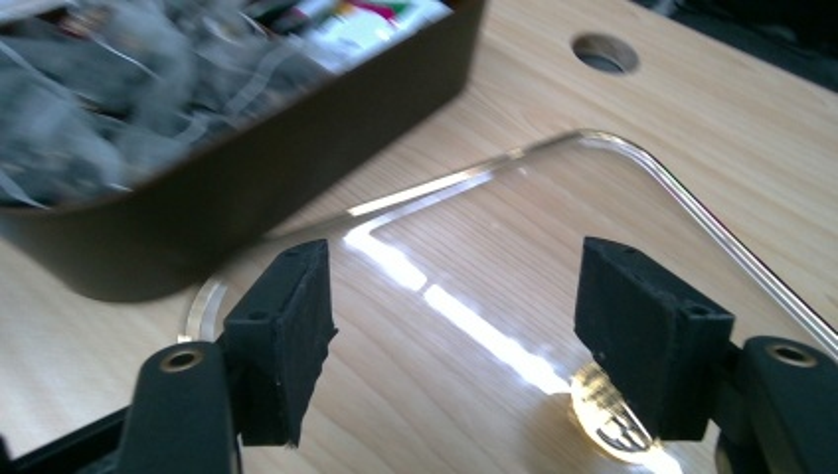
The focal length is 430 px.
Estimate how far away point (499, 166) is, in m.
0.23
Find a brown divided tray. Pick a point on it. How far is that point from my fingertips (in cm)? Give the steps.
Where the fingertips would meet: pixel (452, 261), depth ~ 11.2 cm
Brown divided tray: pixel (129, 245), depth ~ 14.2 cm
Forward = object depth - fingertip depth = 14.2 - 11.2 = 3.0 cm
Right of the fingertips ~ -10.5 cm
Down from the fingertips ~ -0.3 cm
Distance = sqrt(forward**2 + right**2 + down**2) = sqrt(3.0**2 + (-10.5)**2 + (-0.3)**2) = 10.9 cm
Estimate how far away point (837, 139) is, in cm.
28.0
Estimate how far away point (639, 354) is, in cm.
7.8
